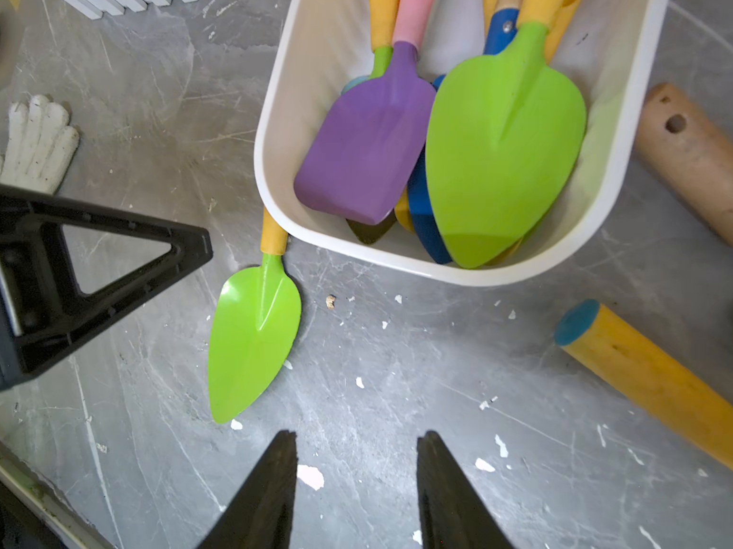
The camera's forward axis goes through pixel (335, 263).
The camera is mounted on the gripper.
Determine where the purple blade lies with respect to the gripper's fingertips, reporting x, y, z in cm with camera axes x right, y down, z forward.
(1.0, -11.2, 9.1)

Give me the position of the brown wooden handle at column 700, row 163, taking the gripper's closed fingertip point as the reference, in cm along the camera axes (x right, y down, z forward).
(14.7, -9.0, 3.8)

